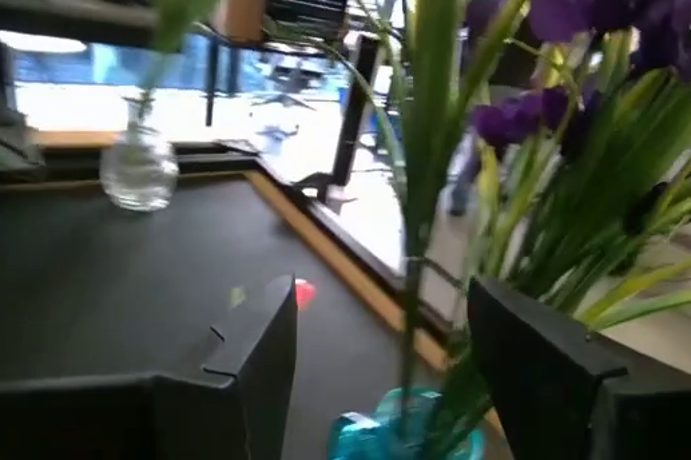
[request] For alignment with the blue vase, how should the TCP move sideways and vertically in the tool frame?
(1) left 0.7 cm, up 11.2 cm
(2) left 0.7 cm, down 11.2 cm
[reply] (2) left 0.7 cm, down 11.2 cm
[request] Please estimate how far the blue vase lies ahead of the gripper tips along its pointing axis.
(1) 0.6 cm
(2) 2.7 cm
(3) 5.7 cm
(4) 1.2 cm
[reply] (3) 5.7 cm
